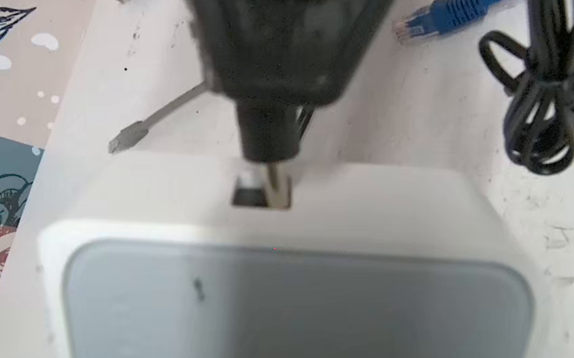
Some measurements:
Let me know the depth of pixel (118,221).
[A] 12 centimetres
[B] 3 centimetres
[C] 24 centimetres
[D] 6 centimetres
D
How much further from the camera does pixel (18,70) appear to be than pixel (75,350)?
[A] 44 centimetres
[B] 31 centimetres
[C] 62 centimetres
A
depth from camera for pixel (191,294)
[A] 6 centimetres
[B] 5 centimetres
A
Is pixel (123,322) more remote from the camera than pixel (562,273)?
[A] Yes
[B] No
B
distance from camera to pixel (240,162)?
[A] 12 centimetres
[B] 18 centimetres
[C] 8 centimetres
C
